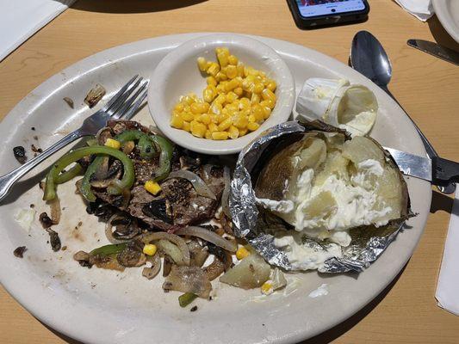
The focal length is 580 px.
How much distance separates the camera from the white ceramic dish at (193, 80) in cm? 52.0 centimetres.
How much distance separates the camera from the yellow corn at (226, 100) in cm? 49.5 centimetres.
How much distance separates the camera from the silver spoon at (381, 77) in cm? 54.4 centimetres.
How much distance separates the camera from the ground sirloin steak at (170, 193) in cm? 46.5 centimetres.
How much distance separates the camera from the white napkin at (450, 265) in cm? 44.1 centimetres.
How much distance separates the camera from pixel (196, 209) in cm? 45.9 centimetres.
